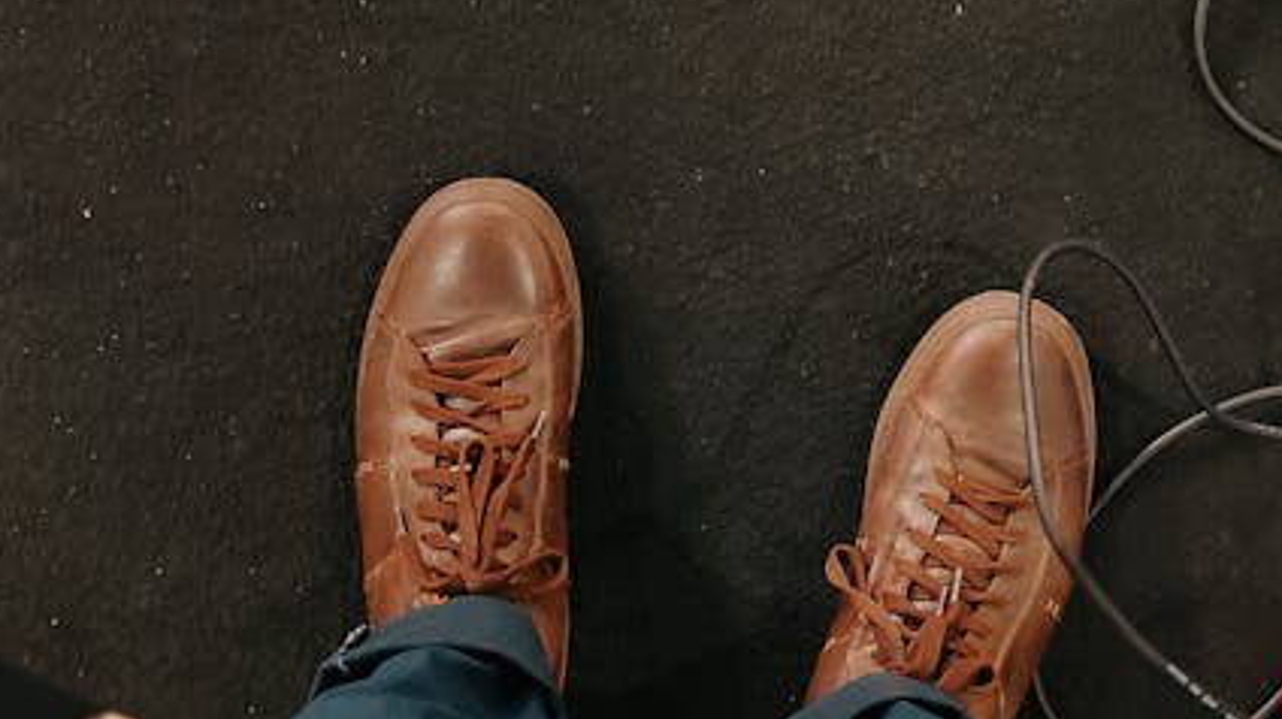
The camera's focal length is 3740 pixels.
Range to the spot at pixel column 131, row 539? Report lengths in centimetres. Approximately 175.6 centimetres
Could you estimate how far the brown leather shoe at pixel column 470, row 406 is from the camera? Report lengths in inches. Approximately 68.6 inches
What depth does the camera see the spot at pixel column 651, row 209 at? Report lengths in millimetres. Approximately 1785 millimetres
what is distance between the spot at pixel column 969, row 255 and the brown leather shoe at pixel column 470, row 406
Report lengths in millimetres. Approximately 251 millimetres
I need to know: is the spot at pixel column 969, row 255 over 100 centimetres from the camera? Yes
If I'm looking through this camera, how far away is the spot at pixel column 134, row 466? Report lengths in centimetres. Approximately 175.8 centimetres
